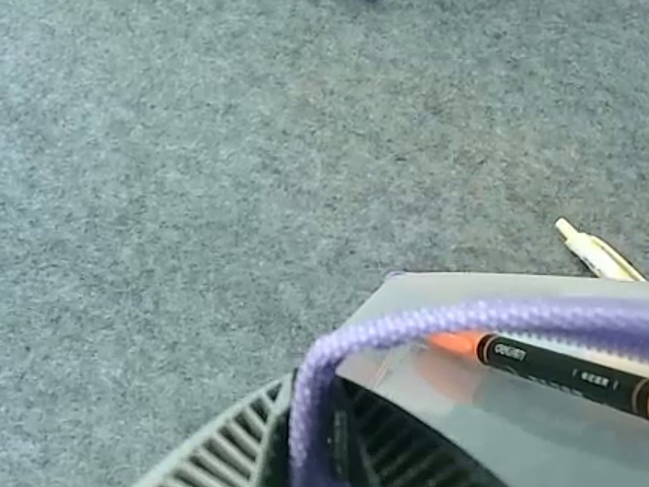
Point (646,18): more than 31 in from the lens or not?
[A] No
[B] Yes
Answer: [A] No
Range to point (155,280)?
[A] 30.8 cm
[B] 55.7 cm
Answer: [A] 30.8 cm
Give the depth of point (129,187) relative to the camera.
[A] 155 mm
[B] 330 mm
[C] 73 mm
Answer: [B] 330 mm
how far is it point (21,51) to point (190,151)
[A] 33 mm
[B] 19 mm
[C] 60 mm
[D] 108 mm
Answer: [D] 108 mm
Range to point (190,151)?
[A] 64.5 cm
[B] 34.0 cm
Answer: [B] 34.0 cm
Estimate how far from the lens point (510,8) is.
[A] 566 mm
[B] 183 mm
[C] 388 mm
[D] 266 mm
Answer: [C] 388 mm
